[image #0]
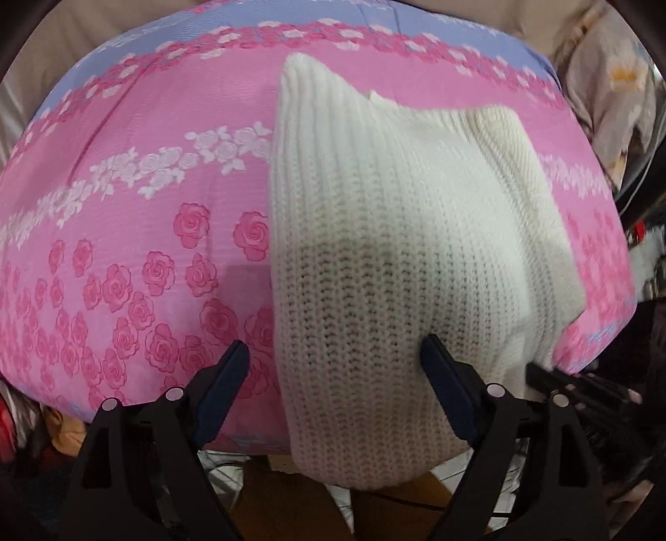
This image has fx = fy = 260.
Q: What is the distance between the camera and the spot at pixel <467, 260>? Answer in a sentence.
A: The distance from the camera to the spot at pixel <467, 260> is 11.7 cm.
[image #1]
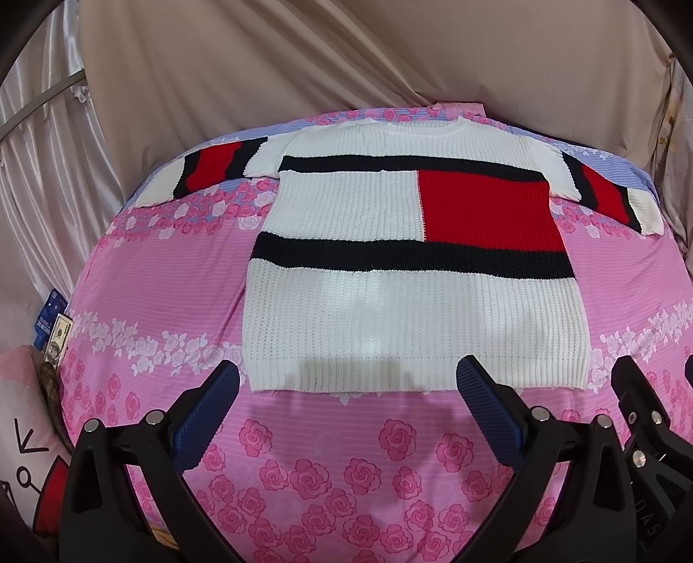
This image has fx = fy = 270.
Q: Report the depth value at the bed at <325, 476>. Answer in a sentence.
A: From the viewpoint of this photo, the bed at <325, 476> is 18.9 cm away.
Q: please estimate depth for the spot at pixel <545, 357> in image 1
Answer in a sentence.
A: As far as I can tell, the spot at pixel <545, 357> in image 1 is 21.6 cm from the camera.
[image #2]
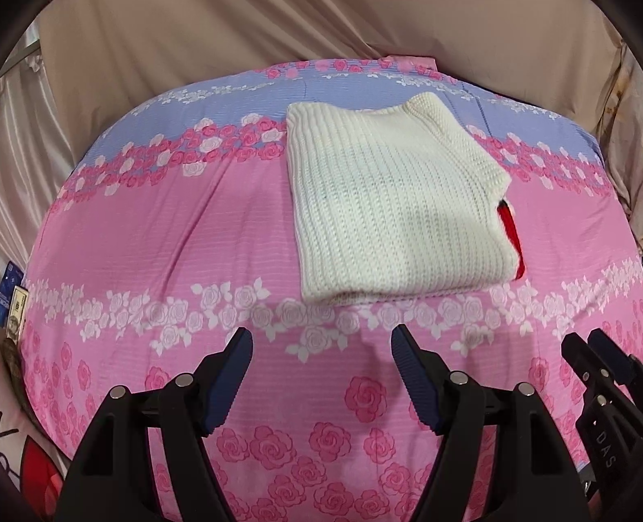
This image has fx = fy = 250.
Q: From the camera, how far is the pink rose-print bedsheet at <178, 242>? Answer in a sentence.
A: The pink rose-print bedsheet at <178, 242> is at a depth of 24.3 cm.
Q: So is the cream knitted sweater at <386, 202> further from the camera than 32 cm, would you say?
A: No.
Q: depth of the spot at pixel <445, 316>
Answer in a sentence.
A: The z-distance from the camera to the spot at pixel <445, 316> is 20.1 cm.
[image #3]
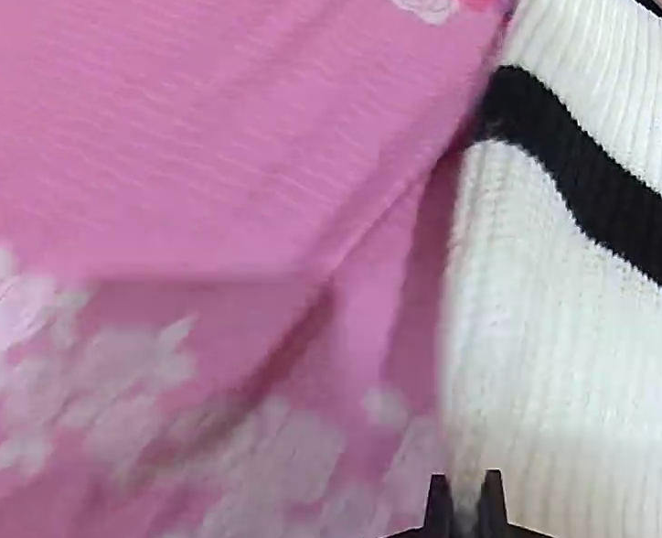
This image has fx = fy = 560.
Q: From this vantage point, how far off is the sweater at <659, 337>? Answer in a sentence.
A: The range from the camera to the sweater at <659, 337> is 16.6 cm.
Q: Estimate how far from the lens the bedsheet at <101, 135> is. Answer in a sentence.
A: The bedsheet at <101, 135> appears at a camera distance of 18.0 cm.
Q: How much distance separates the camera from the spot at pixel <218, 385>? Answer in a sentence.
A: Relative to the camera, the spot at pixel <218, 385> sits at a depth of 15.3 cm.
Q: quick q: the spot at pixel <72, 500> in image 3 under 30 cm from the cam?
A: Yes.
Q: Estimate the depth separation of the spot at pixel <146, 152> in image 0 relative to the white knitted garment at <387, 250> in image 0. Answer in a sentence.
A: The spot at pixel <146, 152> in image 0 is farther from the camera than the white knitted garment at <387, 250> in image 0 by 7.6 cm.
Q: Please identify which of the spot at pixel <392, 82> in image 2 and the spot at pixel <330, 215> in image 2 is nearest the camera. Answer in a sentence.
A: Between the spot at pixel <330, 215> in image 2 and the spot at pixel <392, 82> in image 2, the nearer to the camera turns out to be the spot at pixel <330, 215> in image 2.
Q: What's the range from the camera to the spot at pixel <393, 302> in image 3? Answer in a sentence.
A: The picture puts the spot at pixel <393, 302> in image 3 at a depth of 17.1 cm.
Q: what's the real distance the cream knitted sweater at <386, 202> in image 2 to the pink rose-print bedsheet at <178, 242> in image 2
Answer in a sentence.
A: In the real scene, the cream knitted sweater at <386, 202> in image 2 and the pink rose-print bedsheet at <178, 242> in image 2 are separated by 21.5 cm, point to point.
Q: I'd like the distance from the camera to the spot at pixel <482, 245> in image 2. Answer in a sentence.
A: As far as I can tell, the spot at pixel <482, 245> in image 2 is 17.2 cm from the camera.
